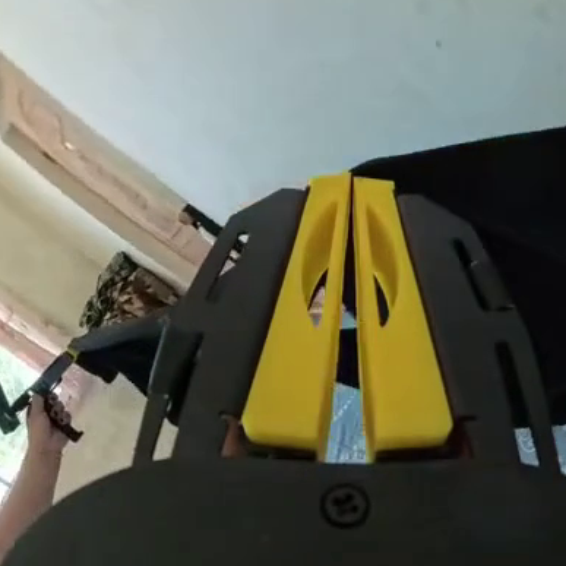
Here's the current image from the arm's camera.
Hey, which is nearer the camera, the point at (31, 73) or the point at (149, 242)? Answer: the point at (31, 73)
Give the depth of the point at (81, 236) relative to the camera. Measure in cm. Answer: about 280 cm
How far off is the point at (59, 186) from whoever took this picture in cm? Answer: about 219 cm
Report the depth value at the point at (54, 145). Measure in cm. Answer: about 193 cm
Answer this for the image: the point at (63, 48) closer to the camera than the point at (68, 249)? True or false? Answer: true
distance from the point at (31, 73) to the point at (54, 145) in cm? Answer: about 70 cm
